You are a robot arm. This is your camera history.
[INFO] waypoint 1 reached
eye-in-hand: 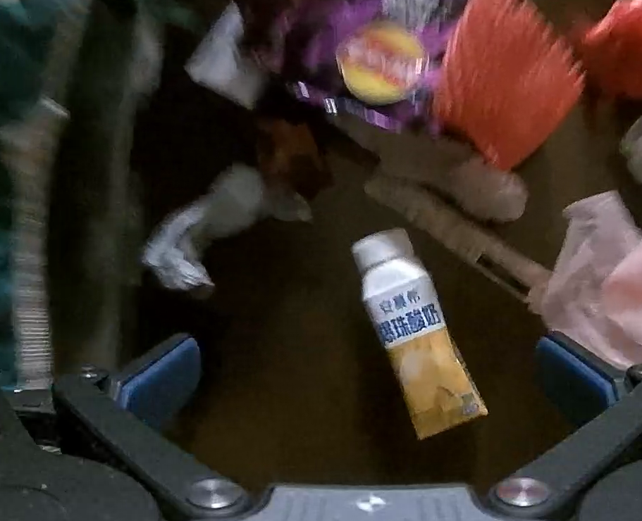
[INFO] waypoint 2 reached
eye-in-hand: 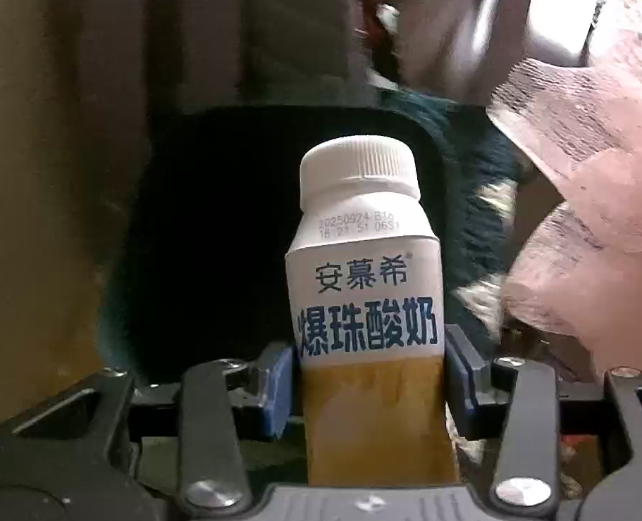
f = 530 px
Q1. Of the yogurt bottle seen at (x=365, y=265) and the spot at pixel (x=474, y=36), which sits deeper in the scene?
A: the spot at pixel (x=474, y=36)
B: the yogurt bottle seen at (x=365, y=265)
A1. A

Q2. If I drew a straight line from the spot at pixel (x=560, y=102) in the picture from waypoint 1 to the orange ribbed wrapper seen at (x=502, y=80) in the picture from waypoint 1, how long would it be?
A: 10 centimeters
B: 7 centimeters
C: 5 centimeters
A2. C

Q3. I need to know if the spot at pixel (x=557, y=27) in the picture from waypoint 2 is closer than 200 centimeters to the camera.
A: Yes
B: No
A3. A

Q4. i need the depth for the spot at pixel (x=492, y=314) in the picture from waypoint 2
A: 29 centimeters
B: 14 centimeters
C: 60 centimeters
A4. C

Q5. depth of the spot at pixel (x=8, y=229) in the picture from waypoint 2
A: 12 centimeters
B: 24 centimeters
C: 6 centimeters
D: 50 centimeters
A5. D

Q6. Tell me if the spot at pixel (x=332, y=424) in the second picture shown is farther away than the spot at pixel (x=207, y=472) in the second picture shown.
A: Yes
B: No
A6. A

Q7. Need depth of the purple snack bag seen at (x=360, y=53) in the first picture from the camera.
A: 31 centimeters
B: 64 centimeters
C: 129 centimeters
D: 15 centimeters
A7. A

